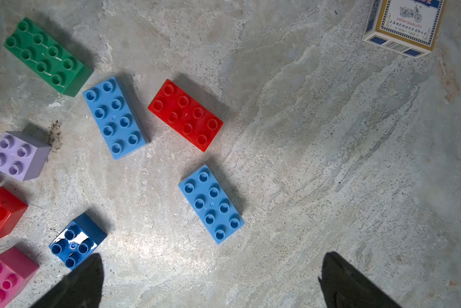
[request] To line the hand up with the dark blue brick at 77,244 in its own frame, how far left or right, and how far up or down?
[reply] To center the dark blue brick at 77,244 on the tool axis, the gripper moves 11.9 cm to the left and 7.9 cm down.
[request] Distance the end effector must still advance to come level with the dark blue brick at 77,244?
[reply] About 7.3 cm.
